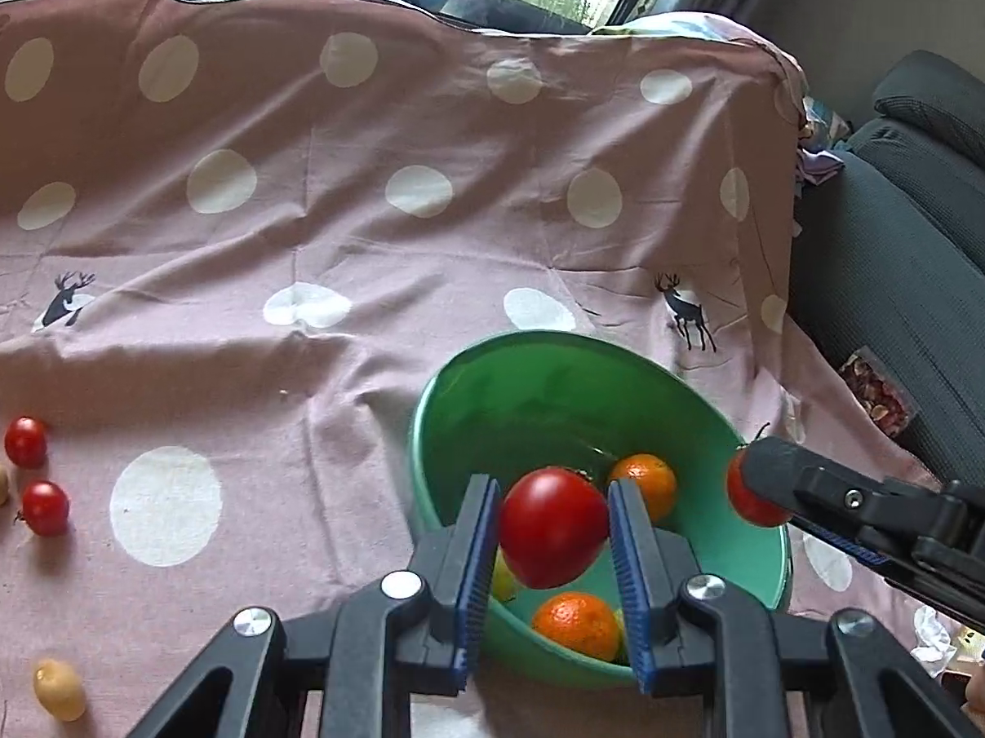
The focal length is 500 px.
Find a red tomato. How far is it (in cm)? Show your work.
Position in the image: (551, 515)
Edges: (509, 567), (592, 485)
Apparent span = √((592 − 509)² + (567 − 485)²) = 117 px
True span ≈ 3.0 cm
Distance from the camera = focal length × true span / apparent span = 500 × 3.0 / 117 = 12.8 cm
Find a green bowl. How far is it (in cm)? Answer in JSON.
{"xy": [515, 404], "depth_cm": 31.3}
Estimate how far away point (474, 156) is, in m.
0.50
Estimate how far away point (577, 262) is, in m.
0.52
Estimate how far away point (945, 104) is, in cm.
66.3
